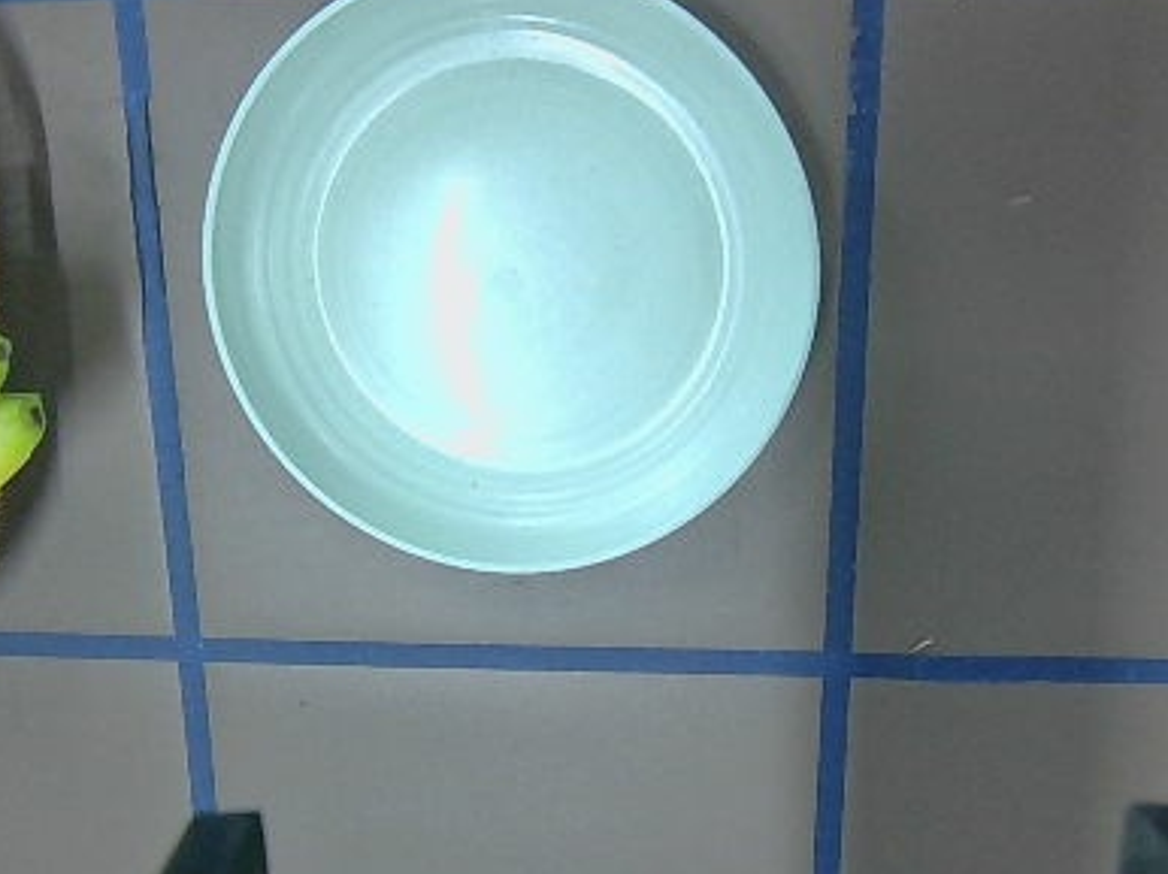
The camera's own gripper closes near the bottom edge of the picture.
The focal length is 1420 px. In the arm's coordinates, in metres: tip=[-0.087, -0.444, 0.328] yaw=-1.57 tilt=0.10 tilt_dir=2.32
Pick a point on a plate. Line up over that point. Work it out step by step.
Plate: pixel (515, 252)
Where the gripper would land: (719, 343)
Offset right in the image ~ -0.066 m
Offset up in the image ~ 0.030 m
Image right, in the arm's axes = (cos(yaw), sin(yaw)) = (cos(-1.57), sin(-1.57)) = (0.001, -1.000)
Image up, in the arm's axes = (-sin(yaw), cos(yaw)) = (1.000, 0.001)
Move = offset right * image right + offset up * image up = -0.066 * (0.001, -1.000) + 0.030 * (1.000, 0.001) = (0.030, 0.066) m
Target = tip + move = (-0.087, -0.444) + (0.030, 0.066) = (-0.057, -0.378) m
Length of the move = sqrt(0.030**2 + 0.066**2) = 0.072 m
Lined up before moving (within 0.02 m)? 0.072 >= 0.02, so no
